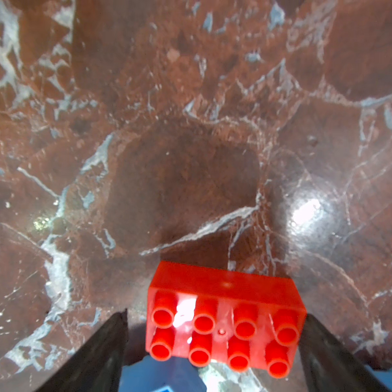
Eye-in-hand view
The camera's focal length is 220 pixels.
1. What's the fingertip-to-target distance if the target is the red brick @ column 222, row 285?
17 millimetres
